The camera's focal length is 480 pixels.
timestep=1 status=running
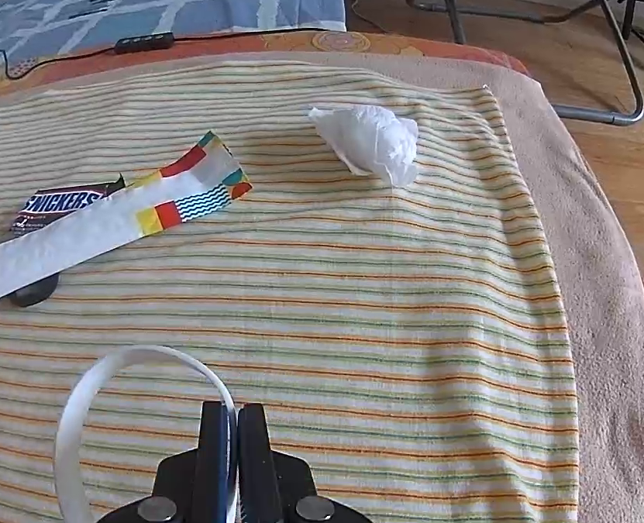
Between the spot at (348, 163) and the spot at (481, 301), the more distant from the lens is the spot at (348, 163).
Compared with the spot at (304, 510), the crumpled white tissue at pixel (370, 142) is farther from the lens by 184 mm.
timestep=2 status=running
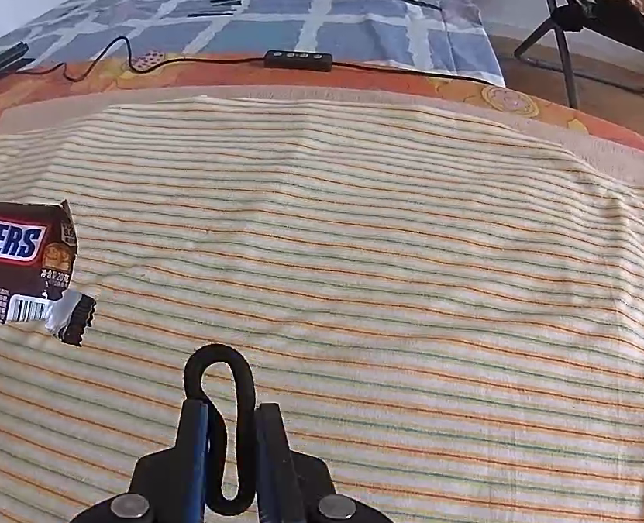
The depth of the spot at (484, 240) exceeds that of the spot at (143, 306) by 37 mm.
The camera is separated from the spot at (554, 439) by 180 mm.
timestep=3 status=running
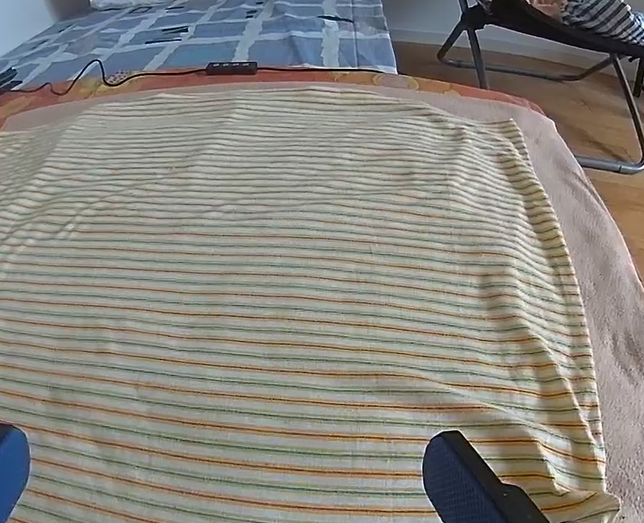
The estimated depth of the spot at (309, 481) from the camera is 205 mm.
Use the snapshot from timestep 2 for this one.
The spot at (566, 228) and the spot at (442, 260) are 92 mm apart.
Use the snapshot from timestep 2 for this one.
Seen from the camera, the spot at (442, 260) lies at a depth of 247 mm.
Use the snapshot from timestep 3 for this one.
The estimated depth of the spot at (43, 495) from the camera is 186 mm.
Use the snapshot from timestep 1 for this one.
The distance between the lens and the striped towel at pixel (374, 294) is 235 mm.
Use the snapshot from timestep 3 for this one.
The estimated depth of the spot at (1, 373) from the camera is 232 mm.
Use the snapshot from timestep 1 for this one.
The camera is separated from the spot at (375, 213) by 264 mm.
